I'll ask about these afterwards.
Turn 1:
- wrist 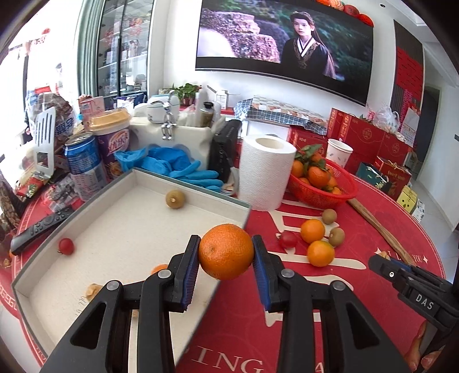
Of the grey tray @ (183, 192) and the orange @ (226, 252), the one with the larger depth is the grey tray.
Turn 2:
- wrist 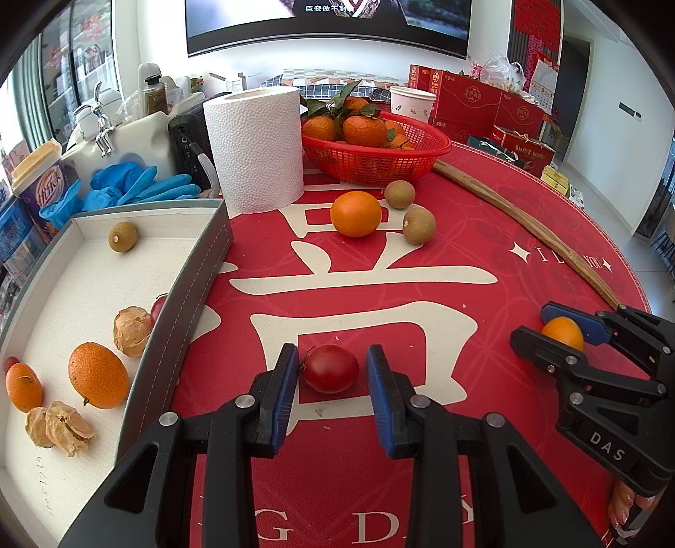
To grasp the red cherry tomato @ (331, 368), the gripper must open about 0.026 metres.
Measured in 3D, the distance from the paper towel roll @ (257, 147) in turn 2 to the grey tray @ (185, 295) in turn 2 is 0.117 metres.
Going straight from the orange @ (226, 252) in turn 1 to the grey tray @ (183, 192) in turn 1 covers 0.173 metres.
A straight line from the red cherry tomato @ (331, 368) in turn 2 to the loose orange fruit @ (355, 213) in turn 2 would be 0.102 metres long.
